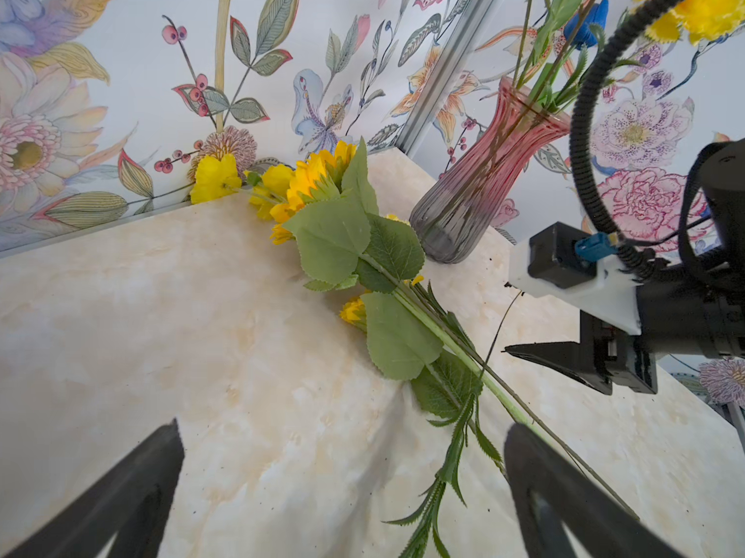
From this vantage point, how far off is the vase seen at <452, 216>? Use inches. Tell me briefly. The vase sits about 17 in away.
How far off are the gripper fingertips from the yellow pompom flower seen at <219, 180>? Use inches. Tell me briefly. Close to 13 in.
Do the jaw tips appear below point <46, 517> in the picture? No.
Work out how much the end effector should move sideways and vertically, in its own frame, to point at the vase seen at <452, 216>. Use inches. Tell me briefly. Go 6 in to the right and 3 in down.
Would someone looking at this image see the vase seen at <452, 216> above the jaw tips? Yes.
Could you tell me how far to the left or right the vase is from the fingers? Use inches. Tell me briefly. Maybe 6 in to the right.
